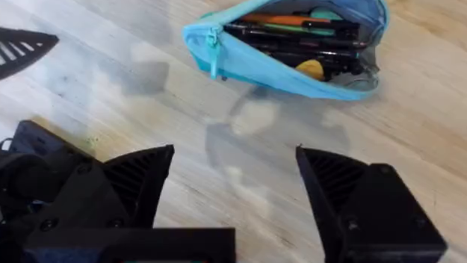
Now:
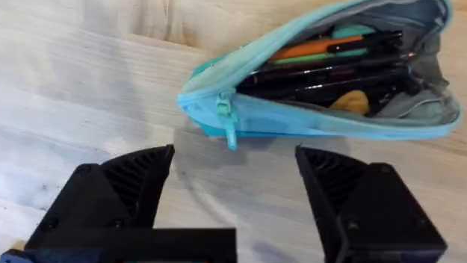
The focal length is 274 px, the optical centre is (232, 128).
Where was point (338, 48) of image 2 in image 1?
[310, 24]
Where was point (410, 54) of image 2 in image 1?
[361, 44]
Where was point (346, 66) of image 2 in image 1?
[312, 40]
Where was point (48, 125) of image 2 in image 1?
[81, 30]
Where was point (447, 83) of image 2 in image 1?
[378, 69]
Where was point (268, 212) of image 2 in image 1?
[229, 142]
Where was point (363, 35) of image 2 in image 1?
[332, 20]
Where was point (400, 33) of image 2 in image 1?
[358, 25]
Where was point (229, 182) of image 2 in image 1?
[206, 111]
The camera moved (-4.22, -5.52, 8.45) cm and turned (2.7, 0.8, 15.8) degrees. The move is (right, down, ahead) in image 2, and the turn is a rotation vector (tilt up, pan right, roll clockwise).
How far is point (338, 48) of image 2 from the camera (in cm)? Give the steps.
Same point in image 1: (310, 24)
Lens distortion: small
With the camera's turn undone = (310, 24) rotated by (-2.7, -0.8, -15.8) degrees = (276, 22)
Disparity in x = 276 − 338 = -62 px
Pixels from centre = 276 − 232 = 44 px
Depth = (focal length × move right − pixels from centre × move ahead) ÷ disparity = (274 × (-4.22) − 44 × 8.45) ÷ (-62) = (-1156.28 − 371.8) ÷ (-62) = -1528.08 ÷ (-62) = 24.6 cm
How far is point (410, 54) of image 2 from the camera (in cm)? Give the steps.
Same point in image 1: (361, 44)
Lens distortion: small
With the camera's turn undone = (361, 44) rotated by (-2.7, -0.8, -15.8) degrees = (329, 28)
Disparity in x = 329 − 410 = -81 px
Pixels from centre = 329 − 232 = 97 px
Depth = (focal length × move right − pixels from centre × move ahead) ÷ disparity = (274 × (-4.22) − 97 × 8.45) ÷ (-81) = (-1156.28 − 819.65) ÷ (-81) = -1975.93 ÷ (-81) = 24.4 cm
